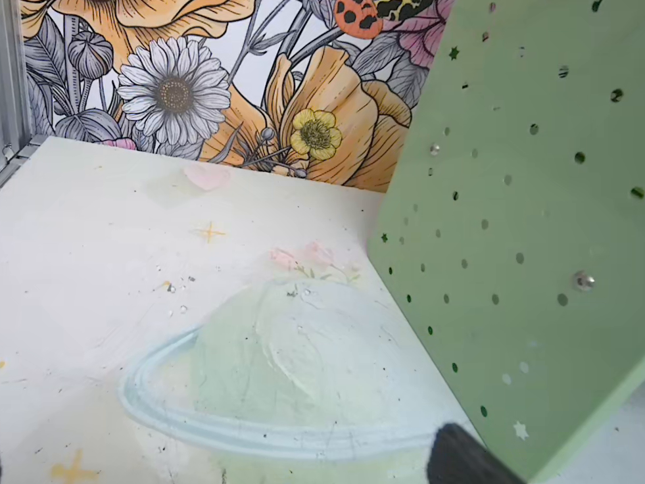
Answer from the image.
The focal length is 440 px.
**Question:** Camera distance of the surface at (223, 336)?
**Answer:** 31.1 cm or so.

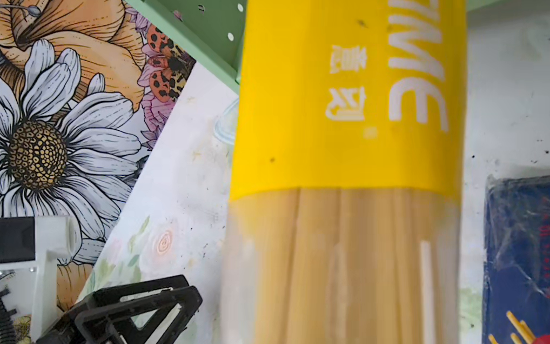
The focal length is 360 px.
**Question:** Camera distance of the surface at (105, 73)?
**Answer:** 71.4 cm or so.

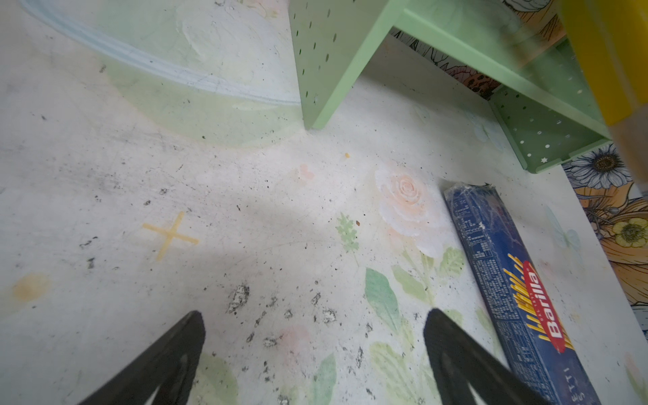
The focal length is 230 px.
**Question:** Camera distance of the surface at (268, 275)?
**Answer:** 16.7 cm or so.

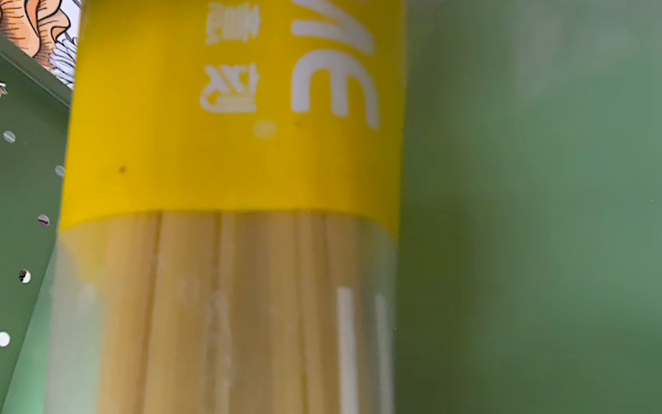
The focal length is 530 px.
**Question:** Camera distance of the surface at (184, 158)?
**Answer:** 7.7 cm or so.

